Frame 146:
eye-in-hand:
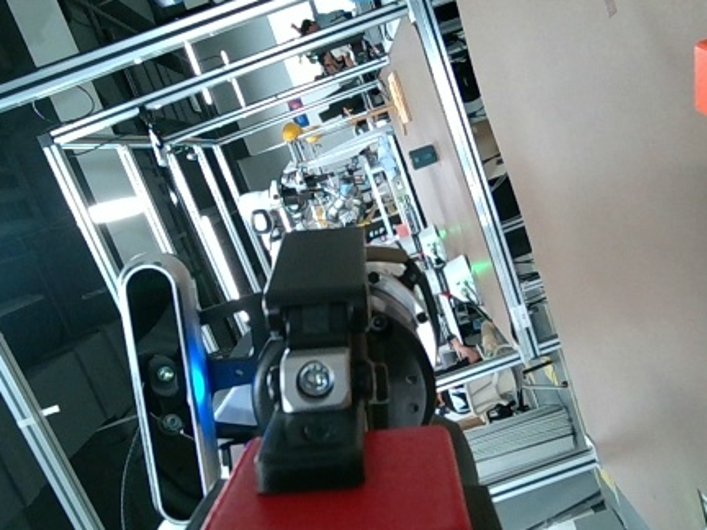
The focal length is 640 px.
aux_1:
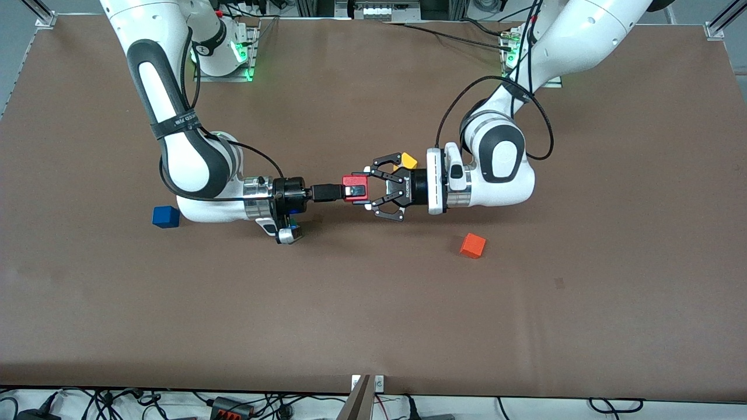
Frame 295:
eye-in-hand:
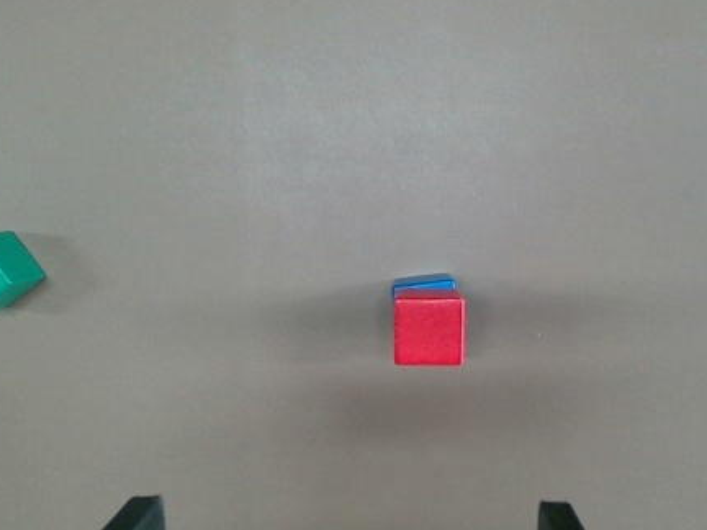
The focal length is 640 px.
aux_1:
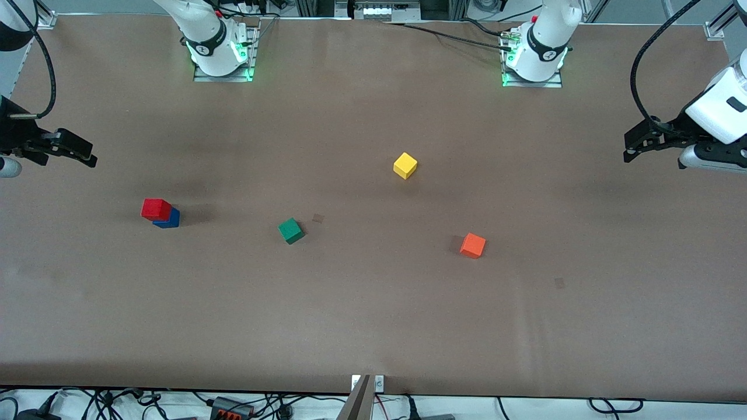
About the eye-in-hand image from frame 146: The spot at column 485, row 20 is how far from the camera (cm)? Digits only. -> 110.0
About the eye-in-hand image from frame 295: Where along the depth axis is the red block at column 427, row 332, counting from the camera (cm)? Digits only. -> 44.5
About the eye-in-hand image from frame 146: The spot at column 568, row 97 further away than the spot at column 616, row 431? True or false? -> False.
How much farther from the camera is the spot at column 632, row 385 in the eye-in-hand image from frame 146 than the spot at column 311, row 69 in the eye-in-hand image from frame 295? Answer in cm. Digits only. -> 44.7
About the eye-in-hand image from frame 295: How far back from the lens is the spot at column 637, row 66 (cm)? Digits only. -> 50.4
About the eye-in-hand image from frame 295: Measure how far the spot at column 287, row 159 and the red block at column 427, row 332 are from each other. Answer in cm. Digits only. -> 19.5
